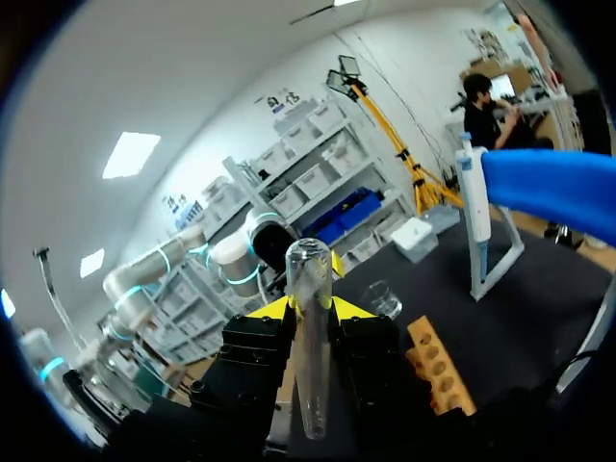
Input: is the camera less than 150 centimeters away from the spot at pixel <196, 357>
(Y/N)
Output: N
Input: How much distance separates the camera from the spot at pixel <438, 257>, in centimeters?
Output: about 47 centimeters
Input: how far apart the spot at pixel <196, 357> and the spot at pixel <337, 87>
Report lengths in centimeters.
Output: about 462 centimeters
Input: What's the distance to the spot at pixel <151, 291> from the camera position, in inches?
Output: about 98 inches
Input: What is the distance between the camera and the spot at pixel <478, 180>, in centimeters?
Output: about 18 centimeters
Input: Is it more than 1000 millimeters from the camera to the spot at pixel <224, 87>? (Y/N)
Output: Y
